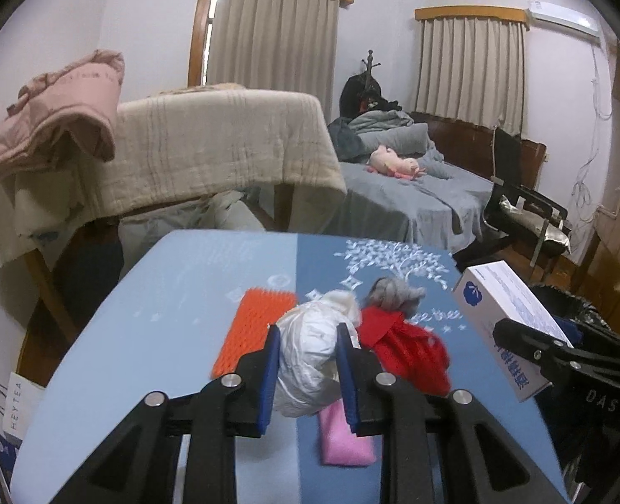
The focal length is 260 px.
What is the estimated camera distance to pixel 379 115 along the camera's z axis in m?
1.647

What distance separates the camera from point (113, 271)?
44.53 inches

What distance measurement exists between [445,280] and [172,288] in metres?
0.435

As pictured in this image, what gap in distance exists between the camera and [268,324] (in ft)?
0.850

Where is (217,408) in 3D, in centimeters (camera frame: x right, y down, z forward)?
(-2.6, 4.4, 5.9)

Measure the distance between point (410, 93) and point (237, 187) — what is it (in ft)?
10.392

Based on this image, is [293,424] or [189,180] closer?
[293,424]

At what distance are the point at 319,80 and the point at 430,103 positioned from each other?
1.335 m

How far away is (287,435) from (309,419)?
0.025 metres

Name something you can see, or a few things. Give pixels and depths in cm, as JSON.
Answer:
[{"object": "blue table", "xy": [161, 336], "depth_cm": 24.8}, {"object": "crumpled white wad", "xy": [307, 361], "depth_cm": 10.3}, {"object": "grey sock", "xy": [395, 294], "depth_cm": 29.0}, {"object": "red cloth", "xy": [408, 348], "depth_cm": 25.2}, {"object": "blanket-draped chair", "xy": [224, 147], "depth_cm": 58.8}, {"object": "bed", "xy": [412, 198], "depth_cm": 96.8}]

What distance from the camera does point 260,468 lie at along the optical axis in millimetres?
143

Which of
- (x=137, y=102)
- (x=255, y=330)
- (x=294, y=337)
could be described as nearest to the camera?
(x=294, y=337)

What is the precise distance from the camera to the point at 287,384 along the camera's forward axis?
0.105 metres

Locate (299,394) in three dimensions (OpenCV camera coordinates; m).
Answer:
(-0.005, 0.065, 0.104)

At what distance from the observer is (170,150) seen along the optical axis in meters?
0.520

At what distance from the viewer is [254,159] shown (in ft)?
2.115

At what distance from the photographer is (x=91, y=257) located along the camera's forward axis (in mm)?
1207

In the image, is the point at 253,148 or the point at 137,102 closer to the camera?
the point at 137,102
